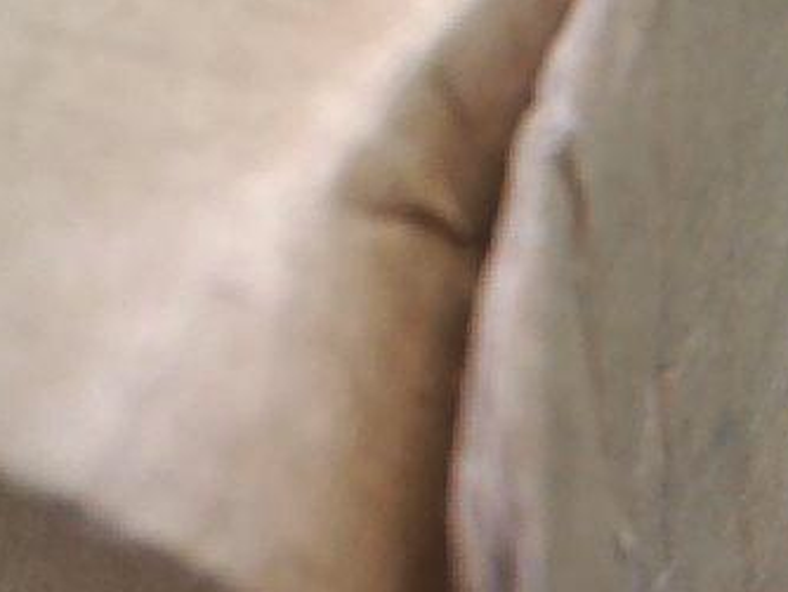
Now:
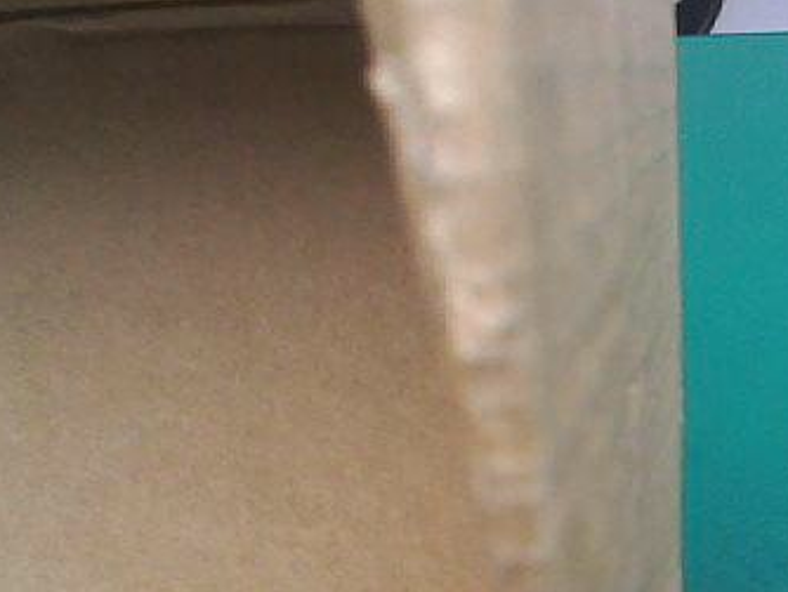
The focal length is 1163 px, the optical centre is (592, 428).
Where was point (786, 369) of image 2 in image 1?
out of view
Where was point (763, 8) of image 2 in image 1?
out of view
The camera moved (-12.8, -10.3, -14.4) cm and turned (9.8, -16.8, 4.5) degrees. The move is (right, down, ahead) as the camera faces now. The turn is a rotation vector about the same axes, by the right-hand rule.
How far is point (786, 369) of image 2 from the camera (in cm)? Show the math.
In image 1: out of view, so can't triangulate
Depth by eye ≈ 57.7 cm
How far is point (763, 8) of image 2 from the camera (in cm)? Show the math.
In image 1: out of view, so can't triangulate
Depth by eye ≈ 74.7 cm
